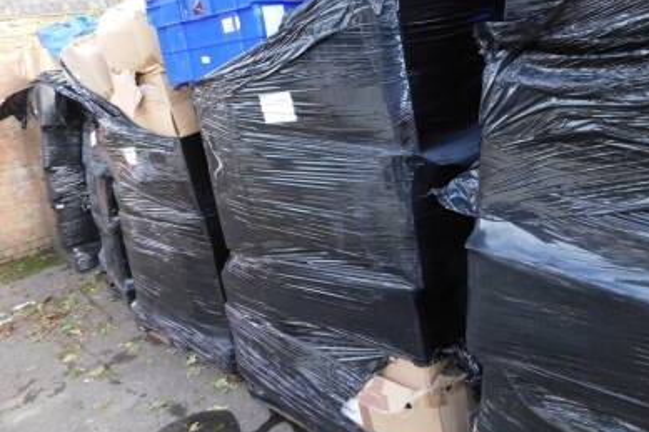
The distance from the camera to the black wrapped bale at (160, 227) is 12.8 feet.
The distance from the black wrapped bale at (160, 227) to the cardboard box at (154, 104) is 2.0 feet.
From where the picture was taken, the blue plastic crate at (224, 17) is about 10.1 feet away.
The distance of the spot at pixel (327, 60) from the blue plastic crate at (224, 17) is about 1.6 feet.
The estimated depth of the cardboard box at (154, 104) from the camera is 11.9 feet.
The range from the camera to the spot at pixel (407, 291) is 9.4 feet.
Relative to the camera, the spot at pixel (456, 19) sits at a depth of 9.8 feet.
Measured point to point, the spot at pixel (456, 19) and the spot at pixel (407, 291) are 3.1 feet apart.
